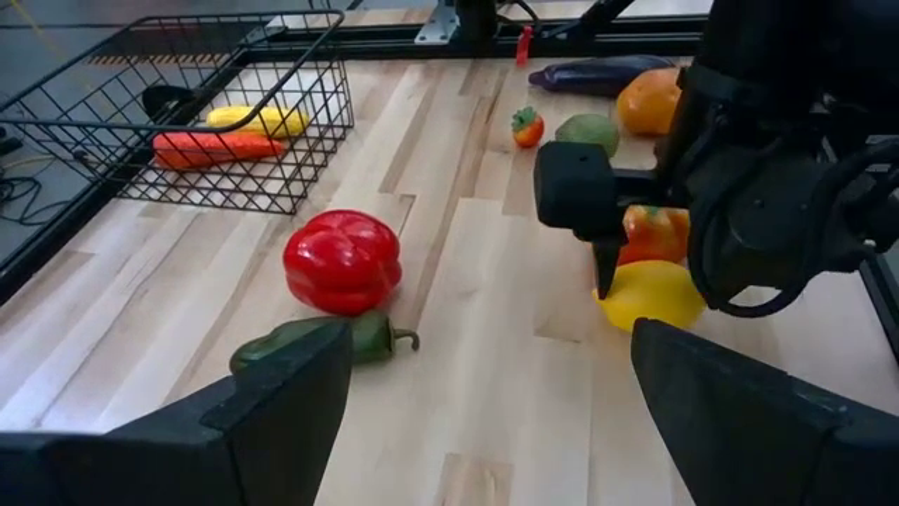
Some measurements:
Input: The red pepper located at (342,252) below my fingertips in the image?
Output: No.
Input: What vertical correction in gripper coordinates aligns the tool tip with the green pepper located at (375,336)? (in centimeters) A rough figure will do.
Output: 11 centimeters down.
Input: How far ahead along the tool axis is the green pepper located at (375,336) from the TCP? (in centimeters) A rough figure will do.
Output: 19 centimeters.
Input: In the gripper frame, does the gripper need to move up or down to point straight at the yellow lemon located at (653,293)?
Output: Down.
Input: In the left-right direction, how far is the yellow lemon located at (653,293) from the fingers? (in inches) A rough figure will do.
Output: 5 inches to the right.
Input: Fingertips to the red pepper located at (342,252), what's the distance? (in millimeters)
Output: 234 millimeters.
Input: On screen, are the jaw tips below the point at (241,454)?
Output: No.
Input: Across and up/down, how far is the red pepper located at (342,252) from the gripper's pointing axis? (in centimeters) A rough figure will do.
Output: 9 centimeters to the left, then 5 centimeters down.
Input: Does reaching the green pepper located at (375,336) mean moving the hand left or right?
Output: Left.
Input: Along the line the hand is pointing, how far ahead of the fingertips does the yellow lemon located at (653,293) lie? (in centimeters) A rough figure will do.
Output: 17 centimeters.
